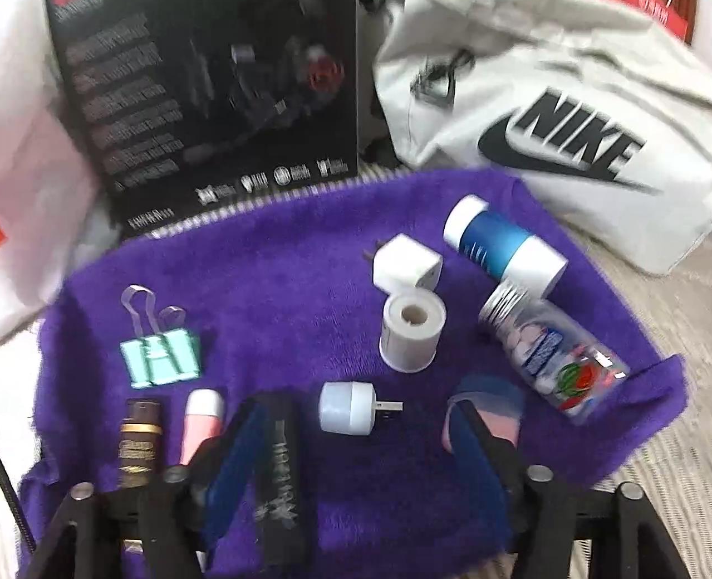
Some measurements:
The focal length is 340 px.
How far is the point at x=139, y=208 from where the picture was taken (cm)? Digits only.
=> 23.2
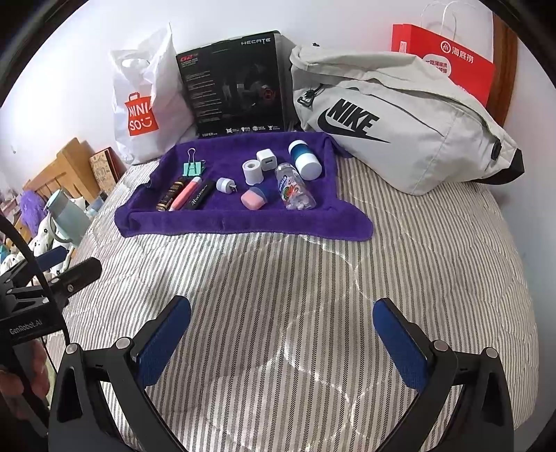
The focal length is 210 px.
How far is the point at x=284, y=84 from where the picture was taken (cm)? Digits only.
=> 35.5
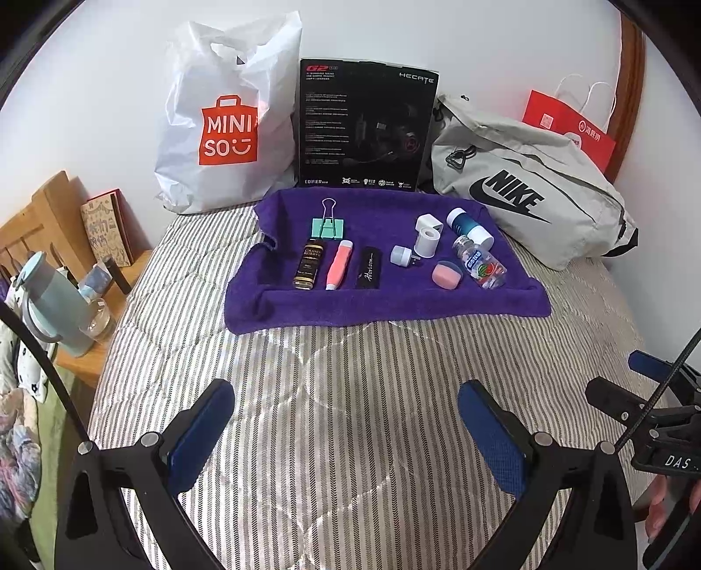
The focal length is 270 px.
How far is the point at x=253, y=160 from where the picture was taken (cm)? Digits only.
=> 32.7
